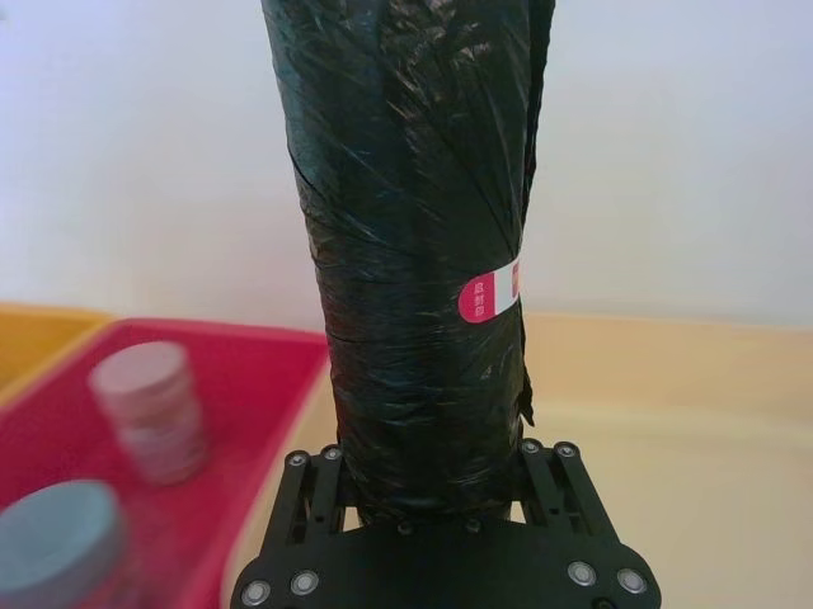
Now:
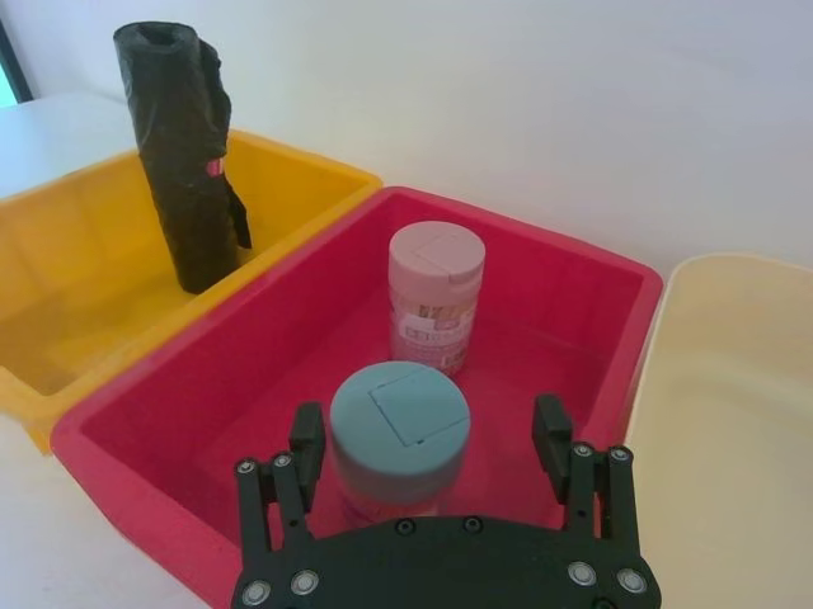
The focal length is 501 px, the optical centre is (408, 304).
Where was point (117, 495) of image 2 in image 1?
out of view
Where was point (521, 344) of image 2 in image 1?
[261, 427]
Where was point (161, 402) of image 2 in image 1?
out of view
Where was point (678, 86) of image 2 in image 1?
hidden
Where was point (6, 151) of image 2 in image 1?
out of view
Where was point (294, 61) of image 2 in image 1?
[27, 226]
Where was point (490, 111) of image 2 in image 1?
[209, 238]
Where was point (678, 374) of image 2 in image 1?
hidden
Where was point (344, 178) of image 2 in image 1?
[77, 323]
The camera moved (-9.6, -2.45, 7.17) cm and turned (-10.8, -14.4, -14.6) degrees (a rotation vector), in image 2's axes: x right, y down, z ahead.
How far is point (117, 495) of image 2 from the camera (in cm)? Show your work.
Match in image 1: out of view, so can't triangulate
Depth by eye ≈ 16.5 cm
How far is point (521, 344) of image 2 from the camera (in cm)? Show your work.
Match in image 1: (261, 427)
Lens distortion: small
Without the rotation = (261, 427) rotated by (10.8, 14.4, 14.6) degrees = (379, 305)
Shift in x = 379 - 521 = -142 px
Pixels from centre = 379 - 408 = -29 px
Depth = (focal length * move right - pixels from centre * move ahead) / shift = (501 * (-9.6) - (-29) * 7.17) / (-142) = (-4809.6 - (-207.93)) / (-142) = -4601.67 / (-142) = 32.4 cm
